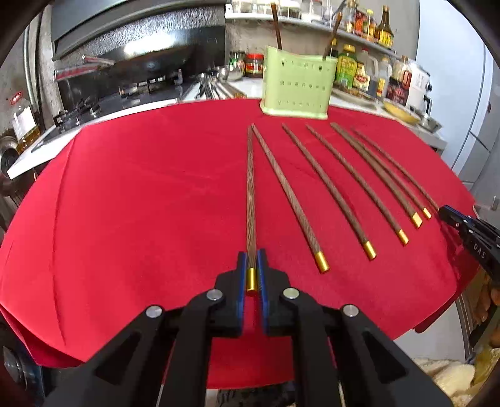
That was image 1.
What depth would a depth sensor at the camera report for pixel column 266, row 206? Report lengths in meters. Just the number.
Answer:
0.179
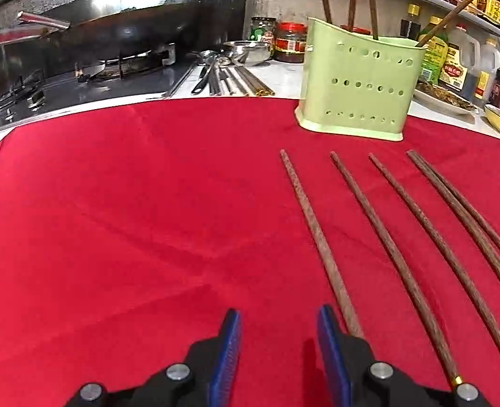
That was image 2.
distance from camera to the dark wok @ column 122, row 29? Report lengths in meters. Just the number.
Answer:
0.435
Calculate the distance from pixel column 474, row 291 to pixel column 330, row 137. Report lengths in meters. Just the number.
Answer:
0.234
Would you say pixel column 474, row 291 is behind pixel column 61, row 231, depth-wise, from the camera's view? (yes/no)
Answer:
no
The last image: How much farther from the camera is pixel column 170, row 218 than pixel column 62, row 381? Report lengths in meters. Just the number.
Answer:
0.101
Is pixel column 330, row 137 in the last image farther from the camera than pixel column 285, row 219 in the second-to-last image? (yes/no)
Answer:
yes
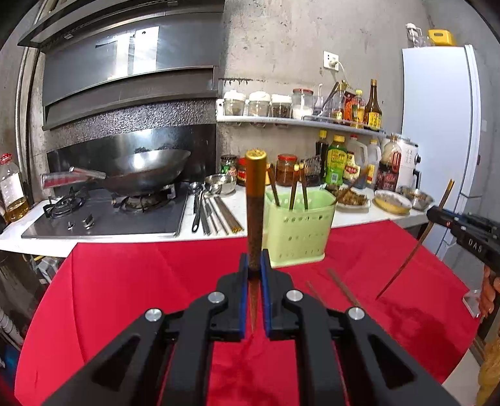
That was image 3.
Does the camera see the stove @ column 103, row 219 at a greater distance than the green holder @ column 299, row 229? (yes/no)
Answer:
yes
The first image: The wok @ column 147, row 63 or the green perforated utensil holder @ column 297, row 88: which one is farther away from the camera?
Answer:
wok
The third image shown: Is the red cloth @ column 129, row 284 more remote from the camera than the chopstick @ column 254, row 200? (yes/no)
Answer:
yes
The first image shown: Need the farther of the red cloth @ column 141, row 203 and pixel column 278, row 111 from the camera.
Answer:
pixel column 278, row 111
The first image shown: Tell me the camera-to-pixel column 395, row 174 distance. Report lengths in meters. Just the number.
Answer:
0.234
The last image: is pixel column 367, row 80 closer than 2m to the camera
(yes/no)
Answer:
yes
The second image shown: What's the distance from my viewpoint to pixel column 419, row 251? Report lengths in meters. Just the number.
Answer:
0.190
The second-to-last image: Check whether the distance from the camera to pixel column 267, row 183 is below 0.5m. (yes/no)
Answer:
yes
